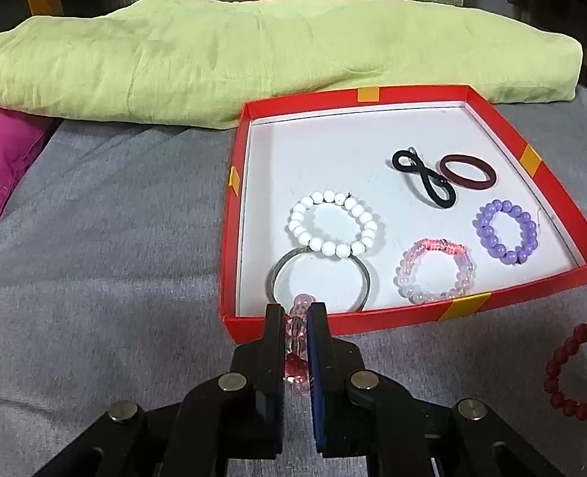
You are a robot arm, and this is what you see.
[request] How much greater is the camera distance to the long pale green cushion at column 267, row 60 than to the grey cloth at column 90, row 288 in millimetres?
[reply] 116 millimeters
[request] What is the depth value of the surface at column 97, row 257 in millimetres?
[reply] 262 millimeters
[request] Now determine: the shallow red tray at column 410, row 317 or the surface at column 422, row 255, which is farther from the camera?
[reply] the surface at column 422, row 255
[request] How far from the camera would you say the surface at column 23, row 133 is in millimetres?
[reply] 356 millimeters
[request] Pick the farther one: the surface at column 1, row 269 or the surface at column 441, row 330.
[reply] the surface at column 1, row 269
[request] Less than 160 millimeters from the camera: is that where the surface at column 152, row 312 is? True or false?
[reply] false
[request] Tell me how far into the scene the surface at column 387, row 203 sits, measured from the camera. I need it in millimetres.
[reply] 265 millimeters
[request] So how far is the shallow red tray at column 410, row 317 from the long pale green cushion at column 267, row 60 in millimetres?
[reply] 312 millimeters
